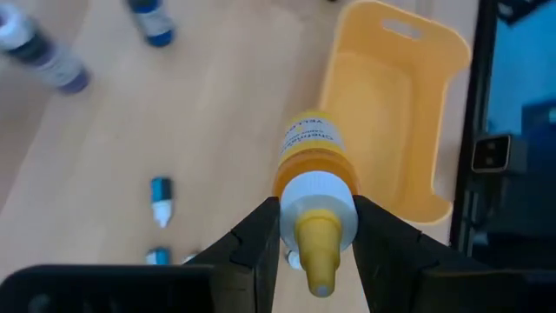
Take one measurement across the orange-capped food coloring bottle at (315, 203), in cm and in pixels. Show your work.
Actual size ≈ 2.4 cm
Opposite edges: (281, 204), (353, 203)
Apparent size = √((353 − 281)² + (204 − 203)²) = 72 px
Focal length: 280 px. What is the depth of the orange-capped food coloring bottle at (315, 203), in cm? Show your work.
Distance = focal length × actual size / apparent size = 280 × 2.4 / 72 = 9.3 cm
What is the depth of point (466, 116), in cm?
37.8
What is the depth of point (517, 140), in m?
0.308
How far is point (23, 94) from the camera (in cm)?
28.0
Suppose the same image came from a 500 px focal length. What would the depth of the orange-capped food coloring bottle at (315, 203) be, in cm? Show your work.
Distance = focal length × actual size / apparent size = 500 × 2.4 / 72 = 16.7 cm
